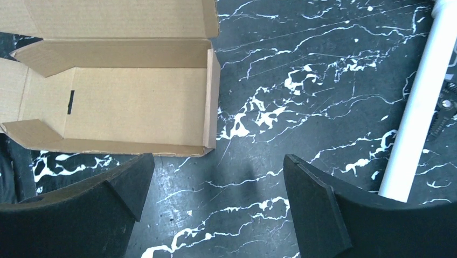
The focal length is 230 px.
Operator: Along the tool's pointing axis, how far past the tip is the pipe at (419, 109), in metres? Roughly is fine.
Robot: 0.09 metres
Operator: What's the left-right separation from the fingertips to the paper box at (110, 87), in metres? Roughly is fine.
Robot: 0.13 metres left
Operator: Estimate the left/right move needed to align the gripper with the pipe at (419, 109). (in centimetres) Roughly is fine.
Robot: 22 centimetres right
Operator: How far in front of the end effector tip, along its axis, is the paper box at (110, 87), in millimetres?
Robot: 139 millimetres
